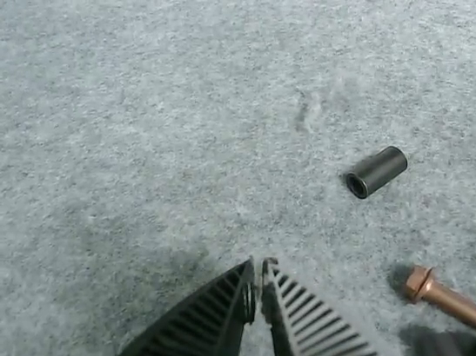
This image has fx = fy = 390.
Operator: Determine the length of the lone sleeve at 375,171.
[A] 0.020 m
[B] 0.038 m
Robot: B
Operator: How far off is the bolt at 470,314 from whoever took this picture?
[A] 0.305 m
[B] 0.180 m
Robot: B
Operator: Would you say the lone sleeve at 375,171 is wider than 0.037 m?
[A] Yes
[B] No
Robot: B
